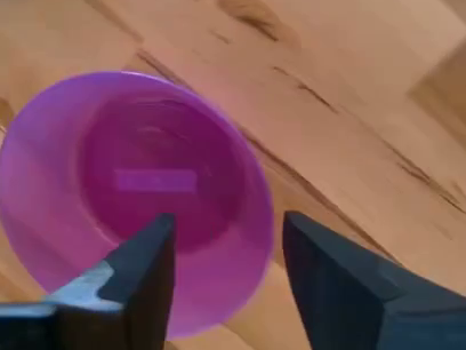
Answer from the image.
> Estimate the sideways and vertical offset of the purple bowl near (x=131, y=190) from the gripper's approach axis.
left 4.3cm, then down 2.1cm
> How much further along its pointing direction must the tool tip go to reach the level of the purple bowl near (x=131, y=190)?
approximately 7.2cm
